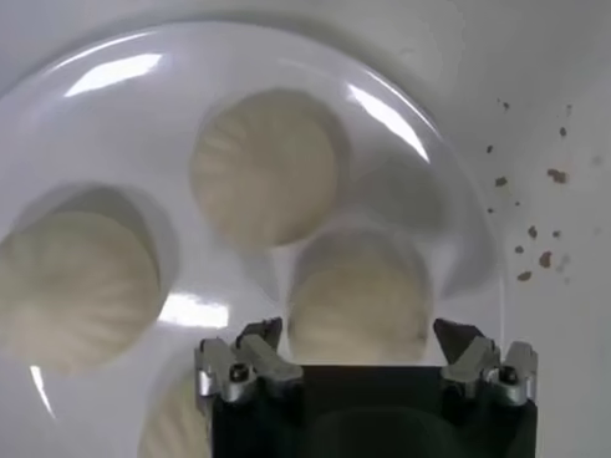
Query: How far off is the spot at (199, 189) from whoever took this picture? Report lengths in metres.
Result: 0.236 metres.
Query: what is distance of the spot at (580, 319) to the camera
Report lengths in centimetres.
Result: 25.6 centimetres.
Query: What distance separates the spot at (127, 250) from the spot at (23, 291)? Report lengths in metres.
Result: 0.051 metres.
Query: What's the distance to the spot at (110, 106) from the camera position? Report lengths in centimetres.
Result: 23.3 centimetres.
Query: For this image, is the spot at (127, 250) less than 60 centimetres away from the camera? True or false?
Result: True.
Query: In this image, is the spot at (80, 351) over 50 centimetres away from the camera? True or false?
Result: False.
